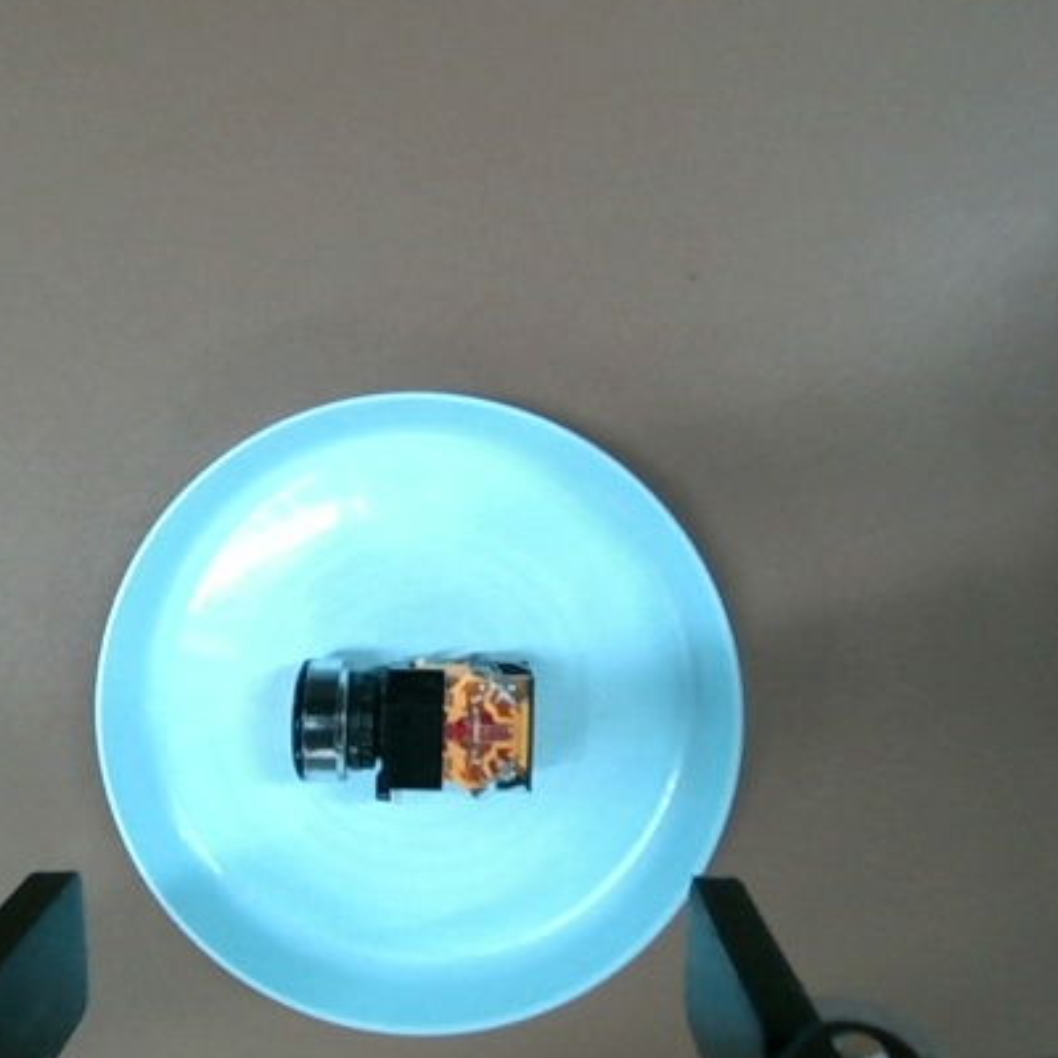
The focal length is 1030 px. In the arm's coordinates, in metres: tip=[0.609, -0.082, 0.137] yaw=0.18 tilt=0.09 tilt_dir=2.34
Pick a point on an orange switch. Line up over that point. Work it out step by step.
Orange switch: at (421, 726)
Spot straight below the gripper: (434, 769)
Error right in the image ≈ -0.003 m
Error up in the image ≈ 0.012 m
Image right, in the arm's axes = (cos(yaw), sin(yaw)) = (cos(0.18), sin(0.18)) = (0.984, 0.179)
Image up, in the arm's axes = (-sin(yaw), cos(yaw)) = (-0.179, 0.984)
Move = error right * image right + error up * image up = -0.003 * (0.984, 0.179) + 0.012 * (-0.179, 0.984) = (-0.005, 0.011) m
New position = tip + move = (0.609, -0.082) + (-0.005, 0.011) = (0.604, -0.071) m
Length of the move = sqrt((-0.005)^2 + 0.011^2) = 0.012 m
Lined up already (within 0.02 m)? 0.012 < 0.02, so yes
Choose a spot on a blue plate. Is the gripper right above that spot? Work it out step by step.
Blue plate: at (218, 691)
Spot straight below the gripper: (434, 769)
Error right in the image ≈ -0.066 m
Error up in the image ≈ 0.018 m
Image right, in the arm's axes = (cos(yaw), sin(yaw)) = (cos(0.18), sin(0.18)) = (0.984, 0.179)
Image up, in the arm's axes = (-sin(yaw), cos(yaw)) = (-0.179, 0.984)
Move = error right * image right + error up * image up = -0.066 * (0.984, 0.179) + 0.018 * (-0.179, 0.984) = (-0.068, 0.006) m
New position = tip + move = (0.609, -0.082) + (-0.068, 0.006) = (0.541, -0.076) m
Length of the move = sqrt((-0.068)^2 + 0.006^2) = 0.068 m
Lined up (within 0.02 m)? 0.068 >= 0.02, so no
